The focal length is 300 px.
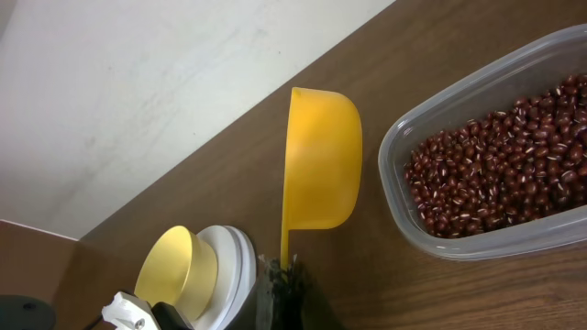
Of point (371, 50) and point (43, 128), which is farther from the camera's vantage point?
point (43, 128)

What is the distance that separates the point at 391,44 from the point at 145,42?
0.383 metres

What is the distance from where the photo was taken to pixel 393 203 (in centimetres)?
20.3

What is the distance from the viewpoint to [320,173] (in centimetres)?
10.0

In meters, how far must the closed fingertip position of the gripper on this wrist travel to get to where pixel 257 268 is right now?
0.290

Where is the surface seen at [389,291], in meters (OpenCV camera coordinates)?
(0.083, 0.108, 0.250)

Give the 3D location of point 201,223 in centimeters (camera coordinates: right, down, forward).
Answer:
(-15.4, 10.1, 51.2)

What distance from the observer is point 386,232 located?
278 mm

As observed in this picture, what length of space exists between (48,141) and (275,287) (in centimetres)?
77.9

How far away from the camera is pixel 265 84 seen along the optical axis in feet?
1.812

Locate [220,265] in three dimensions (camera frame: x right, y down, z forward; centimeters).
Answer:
(-8.4, 12.0, 35.4)

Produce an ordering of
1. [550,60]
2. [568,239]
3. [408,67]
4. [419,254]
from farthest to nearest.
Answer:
[408,67]
[419,254]
[550,60]
[568,239]

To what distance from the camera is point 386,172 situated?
0.220 metres

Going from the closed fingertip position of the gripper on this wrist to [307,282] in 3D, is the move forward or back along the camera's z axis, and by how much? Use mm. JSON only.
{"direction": "back", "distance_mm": 20}

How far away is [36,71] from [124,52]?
16.8 cm

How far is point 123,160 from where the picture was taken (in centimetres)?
69.6

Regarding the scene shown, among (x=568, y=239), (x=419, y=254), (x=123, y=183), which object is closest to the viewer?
(x=568, y=239)

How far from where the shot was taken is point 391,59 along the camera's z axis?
1.278 ft

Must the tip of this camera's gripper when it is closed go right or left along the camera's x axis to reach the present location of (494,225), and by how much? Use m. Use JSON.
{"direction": "right", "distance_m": 0.130}

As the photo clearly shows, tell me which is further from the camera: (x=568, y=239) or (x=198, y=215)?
(x=198, y=215)

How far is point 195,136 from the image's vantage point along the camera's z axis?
2.116 ft

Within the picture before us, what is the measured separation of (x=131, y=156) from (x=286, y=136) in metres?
0.425

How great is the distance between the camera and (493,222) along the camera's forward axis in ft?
0.617

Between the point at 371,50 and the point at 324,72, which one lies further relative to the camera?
the point at 324,72

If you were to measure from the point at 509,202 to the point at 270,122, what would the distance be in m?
0.386

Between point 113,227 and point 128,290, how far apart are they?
30.4cm

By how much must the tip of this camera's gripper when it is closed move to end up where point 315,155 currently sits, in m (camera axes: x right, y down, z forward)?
(0.009, -0.038, 0.005)
